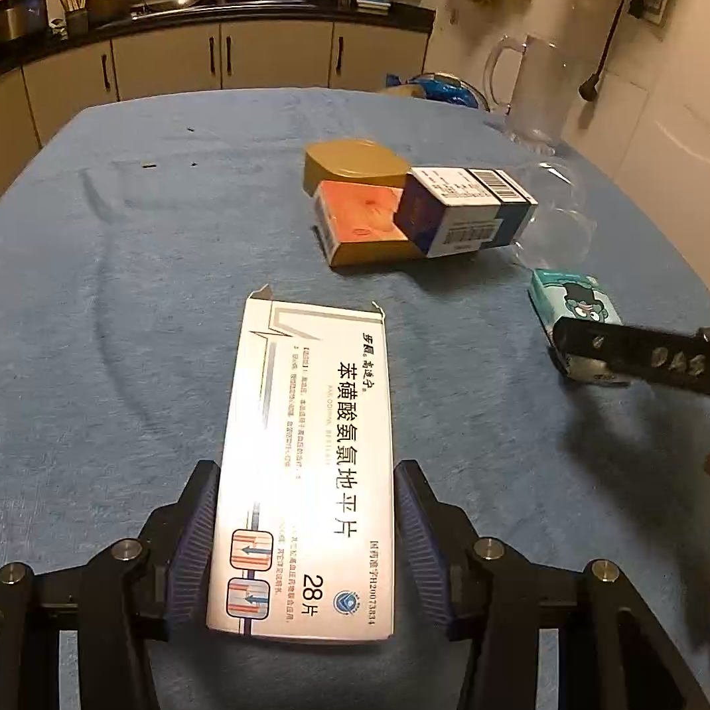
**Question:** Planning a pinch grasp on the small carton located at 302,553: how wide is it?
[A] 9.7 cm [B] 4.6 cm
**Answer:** B

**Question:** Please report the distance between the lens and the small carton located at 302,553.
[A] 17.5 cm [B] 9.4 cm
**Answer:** B

